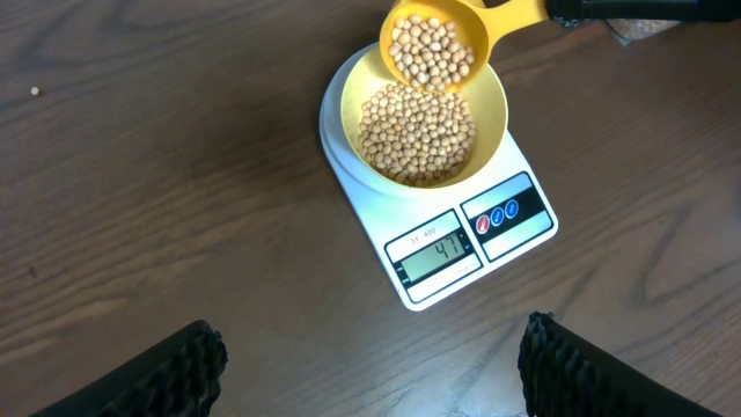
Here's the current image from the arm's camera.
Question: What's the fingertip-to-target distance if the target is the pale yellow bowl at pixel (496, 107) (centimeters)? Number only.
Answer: 23.1

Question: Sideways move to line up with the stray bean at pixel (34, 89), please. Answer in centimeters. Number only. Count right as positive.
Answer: -31.2

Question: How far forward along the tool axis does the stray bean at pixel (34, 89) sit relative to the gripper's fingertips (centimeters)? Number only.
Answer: 28.4

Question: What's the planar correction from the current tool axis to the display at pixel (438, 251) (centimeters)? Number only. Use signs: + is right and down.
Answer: [5.4, 9.6]

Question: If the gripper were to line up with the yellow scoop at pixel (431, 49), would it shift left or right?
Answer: right

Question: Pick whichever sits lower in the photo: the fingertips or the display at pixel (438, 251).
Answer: the fingertips

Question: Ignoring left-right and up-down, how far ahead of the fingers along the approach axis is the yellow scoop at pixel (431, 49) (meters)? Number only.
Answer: 0.176

